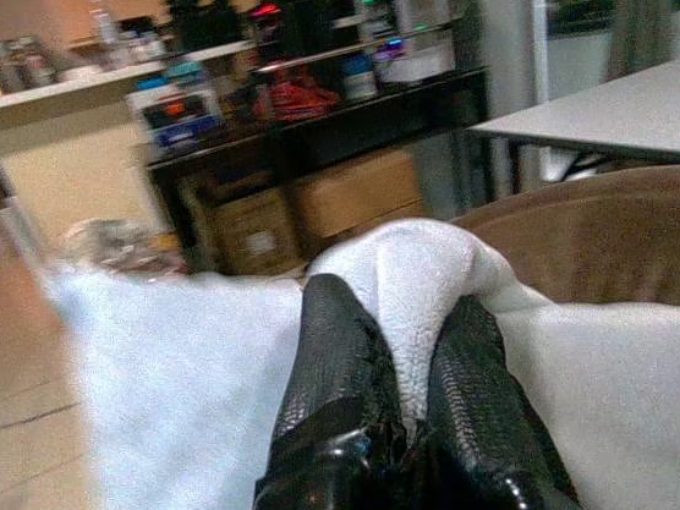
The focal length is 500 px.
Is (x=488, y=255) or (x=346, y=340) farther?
(x=488, y=255)

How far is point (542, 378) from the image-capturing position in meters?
0.09

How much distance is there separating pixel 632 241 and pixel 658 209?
0.149 ft

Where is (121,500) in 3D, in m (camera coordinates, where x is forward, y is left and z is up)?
(0.099, 0.043, -0.049)

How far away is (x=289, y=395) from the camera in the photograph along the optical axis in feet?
0.21

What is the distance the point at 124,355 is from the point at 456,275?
0.250 ft

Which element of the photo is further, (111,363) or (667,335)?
(111,363)

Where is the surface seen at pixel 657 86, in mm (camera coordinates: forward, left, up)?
(995, -645, 343)

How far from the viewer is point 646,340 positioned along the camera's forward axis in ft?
0.28

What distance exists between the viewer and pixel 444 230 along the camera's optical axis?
0.09m

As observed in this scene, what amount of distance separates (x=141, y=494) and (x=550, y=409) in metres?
0.08

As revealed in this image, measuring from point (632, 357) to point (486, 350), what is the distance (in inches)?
1.32

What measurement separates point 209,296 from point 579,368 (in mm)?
77

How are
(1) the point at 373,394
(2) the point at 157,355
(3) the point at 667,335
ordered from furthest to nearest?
1. (2) the point at 157,355
2. (3) the point at 667,335
3. (1) the point at 373,394

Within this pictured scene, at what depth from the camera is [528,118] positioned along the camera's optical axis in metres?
1.00

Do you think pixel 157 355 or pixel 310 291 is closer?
pixel 310 291

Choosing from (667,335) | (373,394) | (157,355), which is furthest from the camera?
(157,355)

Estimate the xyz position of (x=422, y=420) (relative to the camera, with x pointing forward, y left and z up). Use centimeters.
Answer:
(6.3, -1.1, -2.1)

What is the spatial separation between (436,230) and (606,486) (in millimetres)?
50

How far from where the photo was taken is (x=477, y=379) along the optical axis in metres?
0.06

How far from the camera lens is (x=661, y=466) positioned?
0.08 meters

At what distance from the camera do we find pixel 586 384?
0.09 meters

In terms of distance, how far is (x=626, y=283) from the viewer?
1.879 feet
